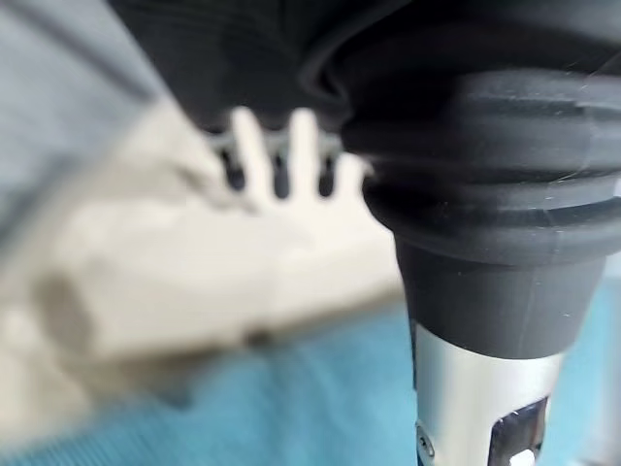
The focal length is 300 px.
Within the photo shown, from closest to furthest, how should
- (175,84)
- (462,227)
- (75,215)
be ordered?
(462,227), (175,84), (75,215)

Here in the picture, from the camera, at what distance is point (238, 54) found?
6.9 centimetres

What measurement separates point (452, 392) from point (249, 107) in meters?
0.103

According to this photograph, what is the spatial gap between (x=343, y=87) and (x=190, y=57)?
1.49 inches

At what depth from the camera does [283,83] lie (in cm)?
7.9

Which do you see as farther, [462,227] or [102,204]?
[102,204]

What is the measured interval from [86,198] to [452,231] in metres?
0.226

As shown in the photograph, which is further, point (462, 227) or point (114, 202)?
point (114, 202)

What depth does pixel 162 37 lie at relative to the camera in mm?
66

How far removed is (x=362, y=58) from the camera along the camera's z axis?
0.061m

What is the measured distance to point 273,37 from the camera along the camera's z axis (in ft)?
0.204

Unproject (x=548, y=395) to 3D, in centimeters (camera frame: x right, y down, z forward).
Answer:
(7.0, 4.4, 9.1)

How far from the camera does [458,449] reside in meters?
0.097

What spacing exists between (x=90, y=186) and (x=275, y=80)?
0.184m

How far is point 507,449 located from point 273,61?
0.417 ft

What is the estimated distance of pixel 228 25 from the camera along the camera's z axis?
61 millimetres

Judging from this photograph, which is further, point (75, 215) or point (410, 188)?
point (75, 215)

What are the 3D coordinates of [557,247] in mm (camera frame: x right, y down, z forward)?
(45, -1, 57)

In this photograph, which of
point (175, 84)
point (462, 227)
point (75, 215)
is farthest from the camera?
point (75, 215)

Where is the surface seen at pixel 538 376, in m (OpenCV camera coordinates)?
(0.060, 0.034, 0.083)

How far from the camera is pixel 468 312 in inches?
2.89

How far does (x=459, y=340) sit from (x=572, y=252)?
0.033 meters

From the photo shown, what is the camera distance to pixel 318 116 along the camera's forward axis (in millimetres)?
96
